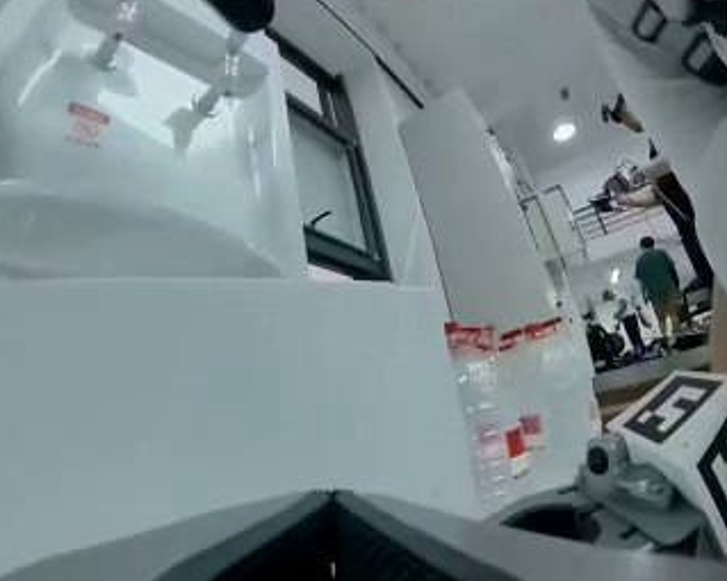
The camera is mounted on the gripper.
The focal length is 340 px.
- estimated depth of pixel (x=488, y=313): 1.48 m
- pixel (x=336, y=58) z-depth: 2.24 m
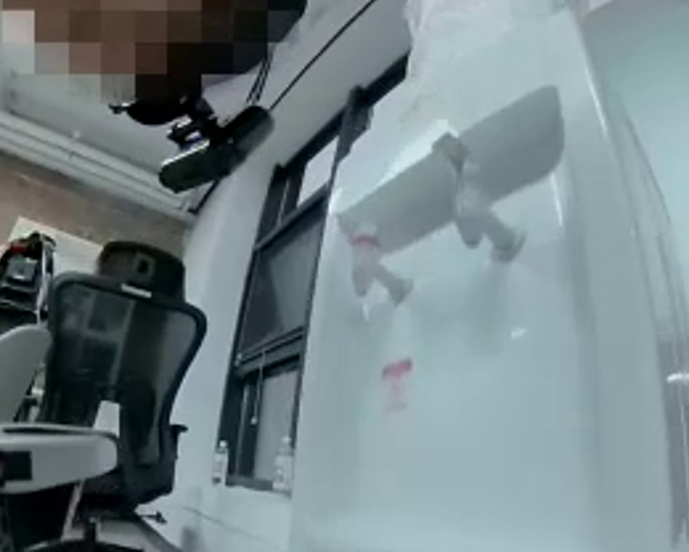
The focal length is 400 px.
- estimated depth of pixel (x=332, y=532): 0.27 m
- pixel (x=380, y=489) z-depth: 0.26 m
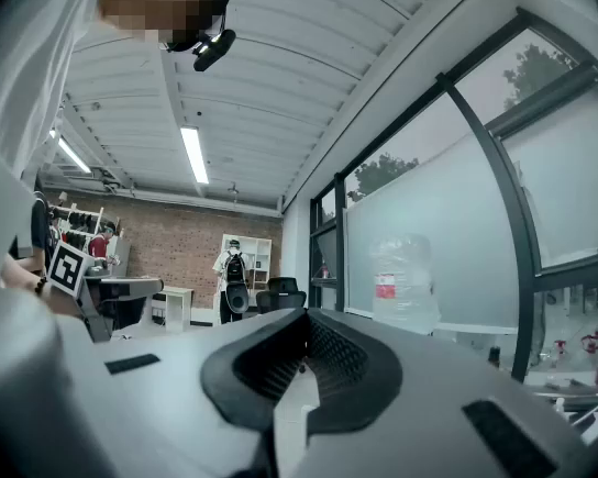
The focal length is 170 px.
- estimated depth of pixel (x=296, y=129): 1.70 m
- pixel (x=374, y=137) z-depth: 1.46 m
